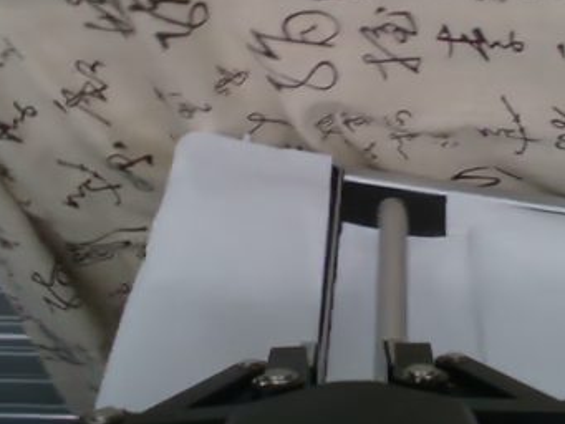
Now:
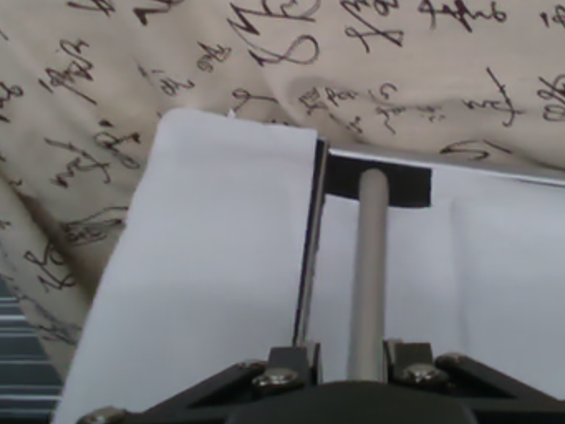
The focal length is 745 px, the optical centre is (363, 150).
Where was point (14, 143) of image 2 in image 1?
[25, 163]
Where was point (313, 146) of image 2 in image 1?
[329, 172]
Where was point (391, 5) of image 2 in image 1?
[410, 33]
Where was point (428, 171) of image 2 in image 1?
[442, 198]
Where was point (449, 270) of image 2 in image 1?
[468, 299]
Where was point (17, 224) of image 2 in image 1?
[25, 244]
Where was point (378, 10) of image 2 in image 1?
[397, 38]
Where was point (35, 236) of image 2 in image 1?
[42, 256]
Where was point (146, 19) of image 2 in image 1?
[167, 43]
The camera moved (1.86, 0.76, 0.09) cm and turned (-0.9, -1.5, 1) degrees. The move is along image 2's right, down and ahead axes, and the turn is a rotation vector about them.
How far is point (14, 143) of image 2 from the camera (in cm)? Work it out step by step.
Match in image 1: (25, 163)
Lens distortion: small
With the camera's turn undone = (25, 163) rotated by (0.9, 1.5, -1) degrees = (48, 157)
Parallax in x = 48 - 14 = 34 px
Pixels from centre = 48 - 363 = -315 px
Depth = (focal length * move right - pixels from centre * move ahead) / parallax = (745 * 1.86 - (-315) * 0.09) / 34 = (1385.7 - (-28.35)) / 34 = 1414.05 / 34 = 41.6 cm
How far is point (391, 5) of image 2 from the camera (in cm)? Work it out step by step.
Match in image 1: (410, 33)
Lens distortion: small
With the camera's turn undone = (410, 33) rotated by (0.9, 1.5, -1) degrees = (428, 20)
Parallax in x = 428 - 391 = 37 px
Pixels from centre = 428 - 363 = 65 px
Depth = (focal length * move right - pixels from centre * move ahead) / parallax = (745 * 1.86 - 65 * 0.09) / 37 = (1385.7 - 5.85) / 37 = 1379.85 / 37 = 37.3 cm
